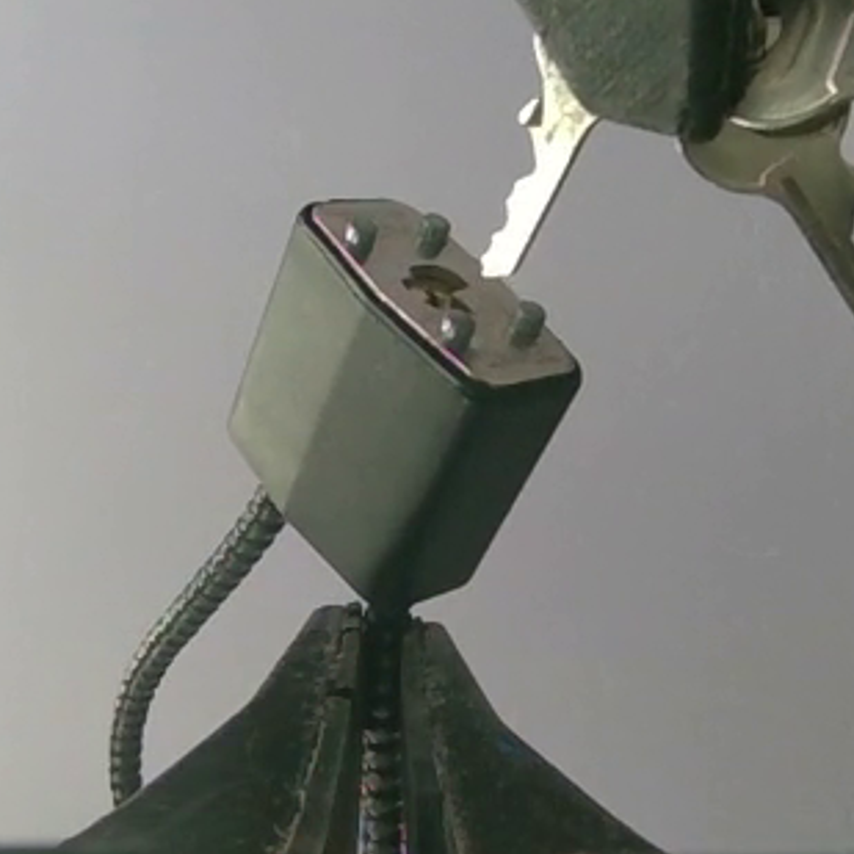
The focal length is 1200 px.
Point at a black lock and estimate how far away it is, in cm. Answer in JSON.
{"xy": [415, 377], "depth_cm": 11.5}
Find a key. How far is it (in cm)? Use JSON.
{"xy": [789, 169], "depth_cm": 10.2}
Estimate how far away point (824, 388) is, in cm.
71.1
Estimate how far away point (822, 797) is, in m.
0.675
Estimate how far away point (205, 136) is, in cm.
71.6
